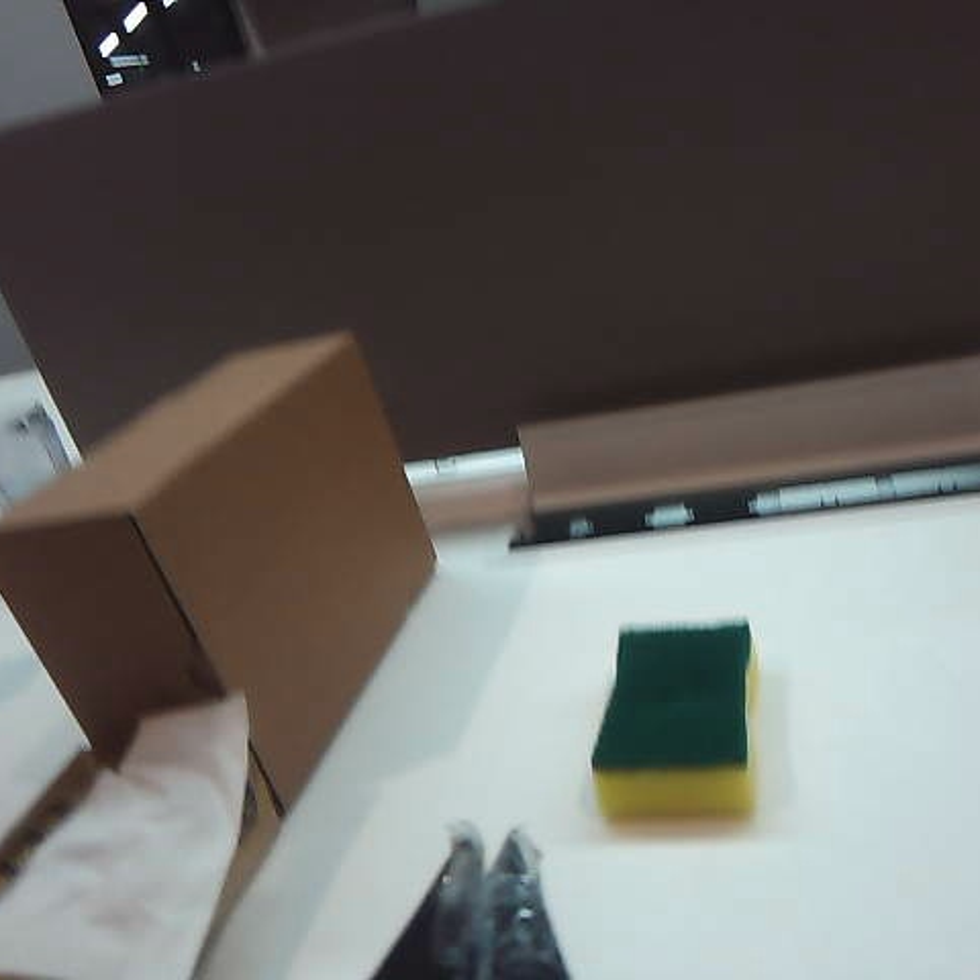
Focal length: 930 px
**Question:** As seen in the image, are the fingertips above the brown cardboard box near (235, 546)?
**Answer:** no

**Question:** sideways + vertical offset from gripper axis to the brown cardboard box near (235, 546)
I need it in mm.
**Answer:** 167 to the left, then 181 down

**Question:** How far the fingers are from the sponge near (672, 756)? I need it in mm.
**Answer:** 325

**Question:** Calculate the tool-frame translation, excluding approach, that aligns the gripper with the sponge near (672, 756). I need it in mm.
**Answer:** 44 to the right, then 232 down

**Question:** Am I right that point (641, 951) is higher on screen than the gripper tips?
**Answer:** no

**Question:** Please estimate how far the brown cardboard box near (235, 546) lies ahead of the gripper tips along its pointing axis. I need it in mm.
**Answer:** 308

